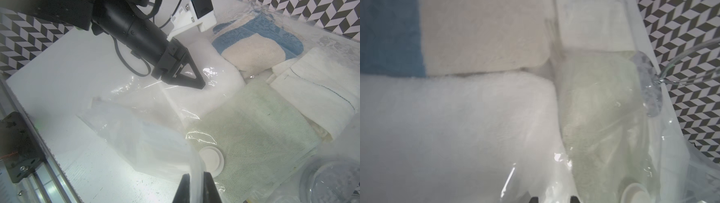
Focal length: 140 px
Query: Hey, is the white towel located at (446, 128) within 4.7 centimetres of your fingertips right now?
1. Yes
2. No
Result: 2. No
